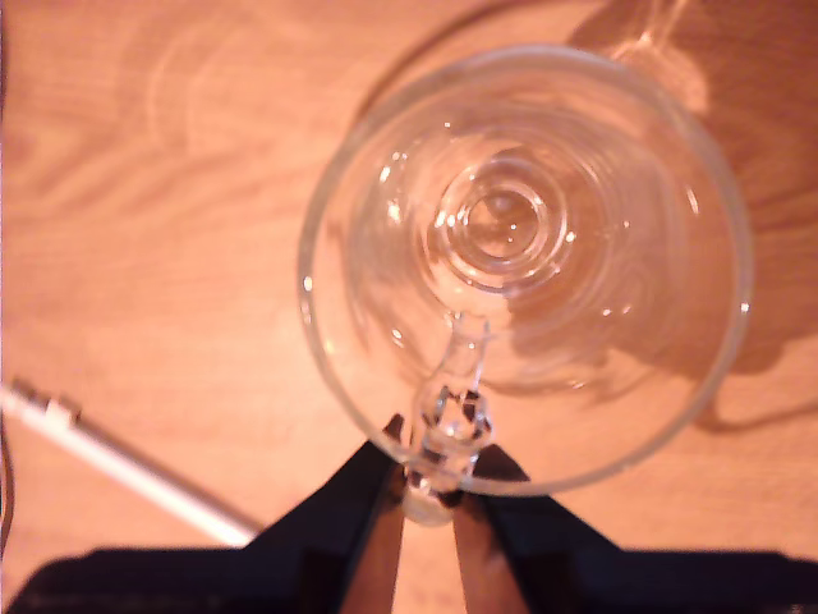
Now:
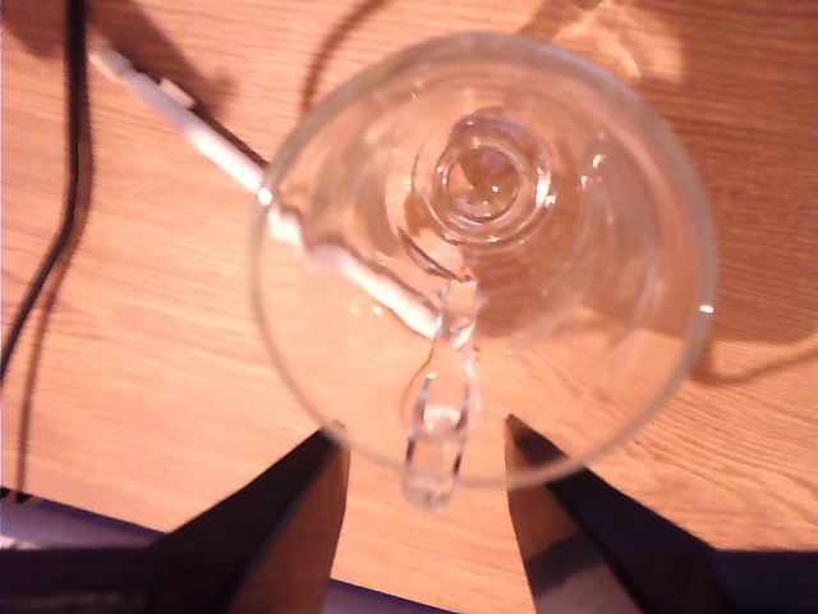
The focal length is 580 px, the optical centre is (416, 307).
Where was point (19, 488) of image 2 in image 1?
out of view
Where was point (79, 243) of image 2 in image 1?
[11, 529]
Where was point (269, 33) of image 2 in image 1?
[119, 359]
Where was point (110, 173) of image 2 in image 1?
[24, 474]
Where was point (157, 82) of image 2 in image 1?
[47, 404]
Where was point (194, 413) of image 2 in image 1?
out of view
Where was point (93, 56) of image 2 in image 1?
out of view
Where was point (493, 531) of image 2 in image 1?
out of view
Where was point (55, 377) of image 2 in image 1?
out of view
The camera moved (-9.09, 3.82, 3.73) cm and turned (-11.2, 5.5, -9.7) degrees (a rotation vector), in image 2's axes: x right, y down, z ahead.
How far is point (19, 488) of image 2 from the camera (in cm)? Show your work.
Match in image 1: out of view, so can't triangulate
Depth ≈ 25.7 cm
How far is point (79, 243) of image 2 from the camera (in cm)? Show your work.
Match in image 1: (11, 529)
Lens distortion: small
Without the rotation = (11, 529) rotated by (11.2, -5.5, 9.7) degrees = (-81, 342)
Disparity in x = -81 - 79 = -160 px
Pixels from centre = -81 - 416 = -497 px
Depth = (focal length · move right - pixels from centre · move ahead) / disparity = (580 · (-9.09) - (-497) · 3.73) / (-160) = (-5272.2 - (-1853.81)) / (-160) = -3418.39 / (-160) = 21.4 cm
